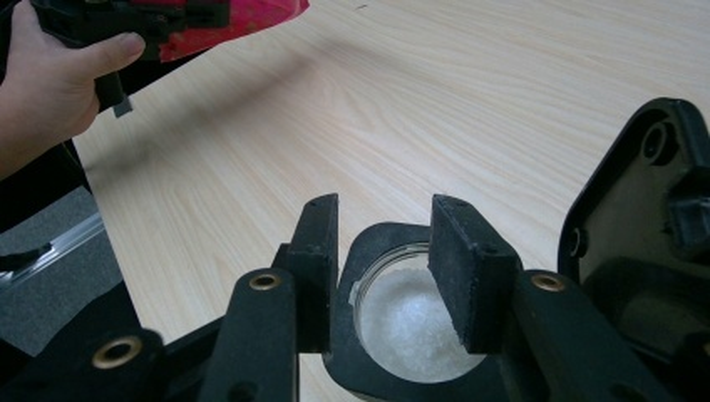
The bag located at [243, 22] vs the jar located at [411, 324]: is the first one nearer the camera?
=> No.
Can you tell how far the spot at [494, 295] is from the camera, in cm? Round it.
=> 8
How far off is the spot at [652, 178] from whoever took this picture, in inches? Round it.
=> 3
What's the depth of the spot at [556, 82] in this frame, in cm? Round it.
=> 31
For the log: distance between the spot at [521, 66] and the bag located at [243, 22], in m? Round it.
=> 0.26
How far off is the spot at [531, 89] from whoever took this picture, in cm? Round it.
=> 32
